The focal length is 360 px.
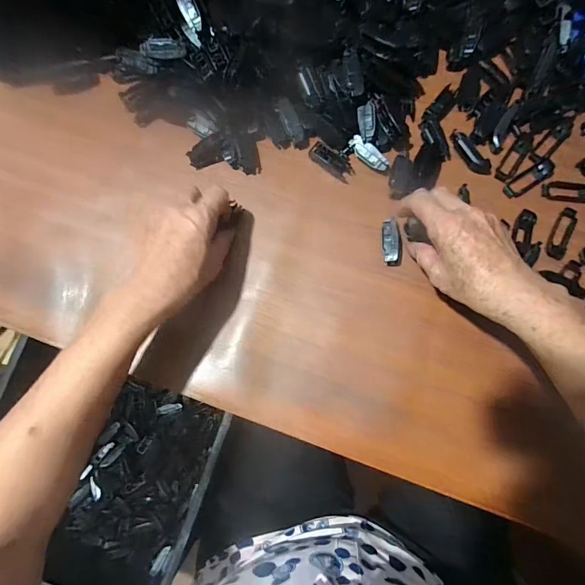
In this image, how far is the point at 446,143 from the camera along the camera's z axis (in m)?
0.40

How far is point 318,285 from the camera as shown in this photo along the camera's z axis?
37.1 centimetres

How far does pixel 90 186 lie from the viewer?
16.12 inches

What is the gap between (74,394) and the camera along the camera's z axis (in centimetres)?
26.4

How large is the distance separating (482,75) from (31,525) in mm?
583

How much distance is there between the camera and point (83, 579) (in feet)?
2.41

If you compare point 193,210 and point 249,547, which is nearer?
point 193,210

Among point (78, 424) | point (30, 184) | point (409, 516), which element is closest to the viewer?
point (78, 424)

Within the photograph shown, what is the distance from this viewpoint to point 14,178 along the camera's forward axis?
1.353ft

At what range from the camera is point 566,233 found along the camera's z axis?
37.8cm

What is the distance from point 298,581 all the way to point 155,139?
1.477 ft

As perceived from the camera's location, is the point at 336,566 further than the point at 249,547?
No

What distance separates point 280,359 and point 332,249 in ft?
0.41

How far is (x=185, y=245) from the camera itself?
0.31 m

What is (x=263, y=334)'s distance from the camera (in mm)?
369

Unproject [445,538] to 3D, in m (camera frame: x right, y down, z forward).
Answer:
(0.204, 0.329, 0.477)

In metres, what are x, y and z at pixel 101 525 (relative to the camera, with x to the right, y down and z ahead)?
(-0.377, 0.460, 0.713)

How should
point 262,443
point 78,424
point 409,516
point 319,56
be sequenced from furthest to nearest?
1. point 262,443
2. point 409,516
3. point 319,56
4. point 78,424

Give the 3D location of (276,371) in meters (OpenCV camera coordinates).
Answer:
(-0.016, 0.078, 0.361)

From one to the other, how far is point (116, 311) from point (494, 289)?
292 millimetres

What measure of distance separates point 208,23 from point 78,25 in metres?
0.14

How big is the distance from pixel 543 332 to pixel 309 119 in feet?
1.00

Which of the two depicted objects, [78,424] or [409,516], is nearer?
[78,424]
